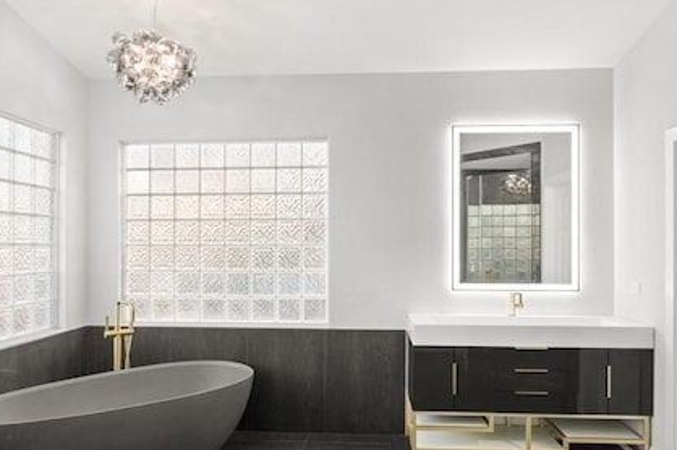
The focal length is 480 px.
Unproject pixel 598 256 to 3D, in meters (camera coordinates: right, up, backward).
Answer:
(1.96, -0.25, -3.62)

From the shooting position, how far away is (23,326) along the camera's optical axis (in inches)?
129

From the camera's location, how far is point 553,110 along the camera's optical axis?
3.70 metres

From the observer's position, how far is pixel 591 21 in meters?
3.13

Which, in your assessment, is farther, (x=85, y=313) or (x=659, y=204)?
(x=85, y=313)

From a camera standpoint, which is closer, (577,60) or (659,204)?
(659,204)

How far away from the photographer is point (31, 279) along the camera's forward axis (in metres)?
3.37

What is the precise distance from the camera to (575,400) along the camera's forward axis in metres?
3.02

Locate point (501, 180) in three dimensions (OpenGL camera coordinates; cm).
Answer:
(125, 33, -371)

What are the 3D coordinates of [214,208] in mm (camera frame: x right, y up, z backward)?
(-999, 127, -3878)

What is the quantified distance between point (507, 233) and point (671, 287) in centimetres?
114

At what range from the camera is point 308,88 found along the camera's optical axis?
3.81 m

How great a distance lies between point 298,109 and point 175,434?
2.46m

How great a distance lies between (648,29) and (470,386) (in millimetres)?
2564

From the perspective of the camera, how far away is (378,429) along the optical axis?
3.57 metres

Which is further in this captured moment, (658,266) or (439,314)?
(439,314)

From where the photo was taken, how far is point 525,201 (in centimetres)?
369

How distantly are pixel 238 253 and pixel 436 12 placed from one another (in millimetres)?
2227

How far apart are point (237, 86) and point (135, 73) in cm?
133

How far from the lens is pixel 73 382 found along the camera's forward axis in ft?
10.2

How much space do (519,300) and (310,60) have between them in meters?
2.36
